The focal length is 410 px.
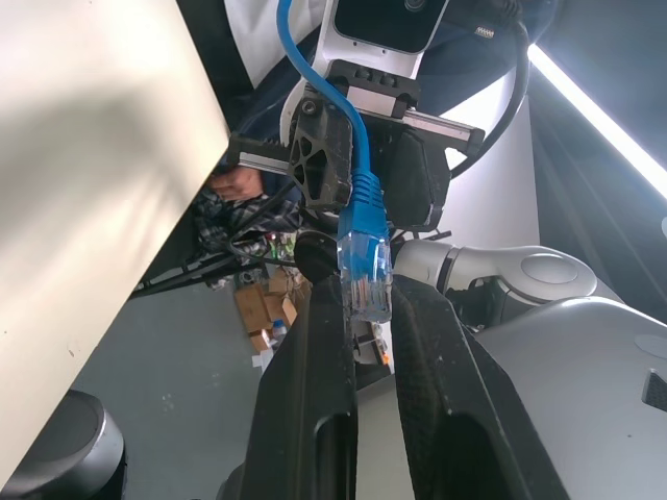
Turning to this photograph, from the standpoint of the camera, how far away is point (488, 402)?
0.062 meters

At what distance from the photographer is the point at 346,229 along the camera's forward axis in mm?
106

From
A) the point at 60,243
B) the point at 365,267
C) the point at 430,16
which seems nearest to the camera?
the point at 365,267

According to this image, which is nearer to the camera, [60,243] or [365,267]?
[365,267]

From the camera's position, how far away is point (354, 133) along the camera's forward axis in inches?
5.14

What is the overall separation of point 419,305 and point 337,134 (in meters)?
0.069

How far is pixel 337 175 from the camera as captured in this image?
114 mm

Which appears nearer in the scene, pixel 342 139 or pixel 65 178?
pixel 342 139

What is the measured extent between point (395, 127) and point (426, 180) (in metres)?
0.035

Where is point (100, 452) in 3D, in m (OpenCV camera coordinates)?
(-0.189, 0.163, 0.328)

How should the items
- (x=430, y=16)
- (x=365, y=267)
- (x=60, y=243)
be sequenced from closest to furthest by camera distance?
1. (x=365, y=267)
2. (x=430, y=16)
3. (x=60, y=243)

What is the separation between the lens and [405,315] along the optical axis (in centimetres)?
7.8

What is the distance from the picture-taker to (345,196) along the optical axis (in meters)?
0.111

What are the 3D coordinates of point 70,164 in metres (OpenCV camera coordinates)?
(-0.186, -0.062, 0.288)

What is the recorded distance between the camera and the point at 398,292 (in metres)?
0.086

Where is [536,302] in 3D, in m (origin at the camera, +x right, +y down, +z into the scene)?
(0.149, 0.038, 0.301)

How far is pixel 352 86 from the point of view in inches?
6.64

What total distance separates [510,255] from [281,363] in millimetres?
305

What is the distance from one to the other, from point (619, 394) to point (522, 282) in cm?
12.1

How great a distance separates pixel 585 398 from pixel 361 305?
17.1 cm

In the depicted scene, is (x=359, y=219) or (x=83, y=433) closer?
(x=359, y=219)

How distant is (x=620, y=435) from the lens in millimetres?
183

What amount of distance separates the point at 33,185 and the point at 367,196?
9.33 inches
